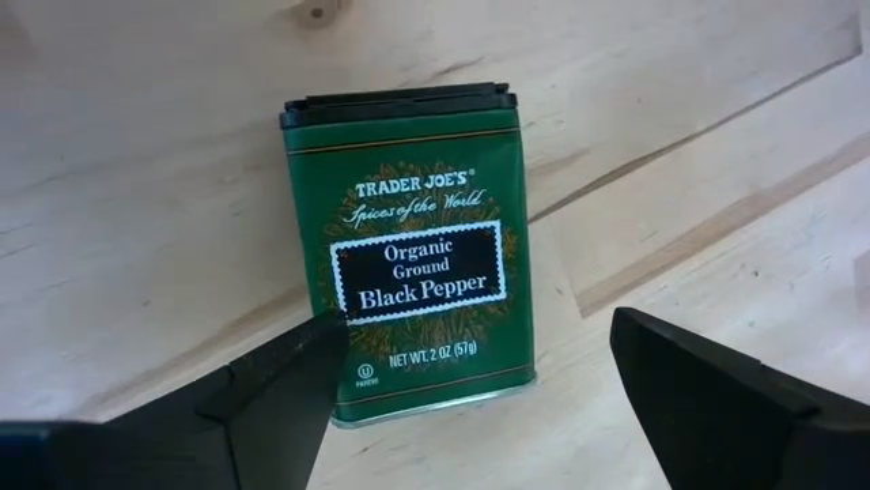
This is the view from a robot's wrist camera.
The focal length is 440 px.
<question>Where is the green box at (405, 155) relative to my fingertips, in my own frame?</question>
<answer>Left by 18 millimetres, then up by 41 millimetres, then forward by 3 millimetres</answer>
